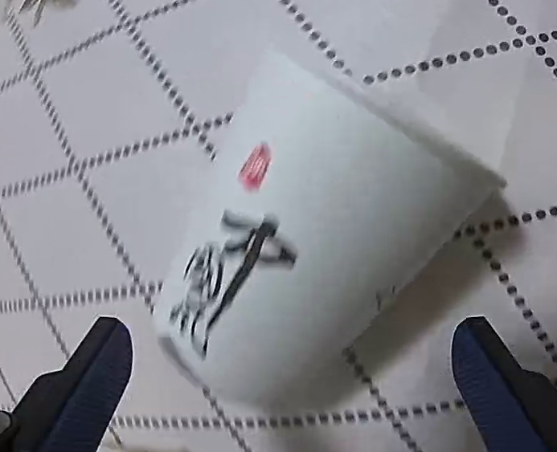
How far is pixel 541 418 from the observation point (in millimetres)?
72

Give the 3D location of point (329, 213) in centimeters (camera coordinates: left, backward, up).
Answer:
(-1.1, -10.9, 0.3)

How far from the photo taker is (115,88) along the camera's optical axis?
8.05 inches

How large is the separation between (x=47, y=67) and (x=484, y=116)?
204 millimetres

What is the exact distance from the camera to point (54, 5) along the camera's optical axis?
22.2cm

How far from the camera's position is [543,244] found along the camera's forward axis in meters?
0.145

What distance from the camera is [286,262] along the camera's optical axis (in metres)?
0.117

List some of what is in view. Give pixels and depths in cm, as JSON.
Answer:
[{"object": "white paper cup", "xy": [315, 238], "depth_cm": 11.3}]

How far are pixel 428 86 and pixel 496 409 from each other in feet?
0.367

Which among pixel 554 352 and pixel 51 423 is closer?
pixel 51 423

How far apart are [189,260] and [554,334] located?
4.69 inches

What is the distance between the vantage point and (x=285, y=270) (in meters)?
0.118

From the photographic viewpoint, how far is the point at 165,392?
7.71 inches

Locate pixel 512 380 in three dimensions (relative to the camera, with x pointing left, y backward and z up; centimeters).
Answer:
(-4.4, -8.3, -3.0)

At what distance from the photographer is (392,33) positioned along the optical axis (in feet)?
0.532

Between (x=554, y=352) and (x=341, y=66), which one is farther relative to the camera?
(x=341, y=66)

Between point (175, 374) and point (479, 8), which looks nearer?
point (479, 8)

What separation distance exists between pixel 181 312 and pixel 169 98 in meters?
0.098
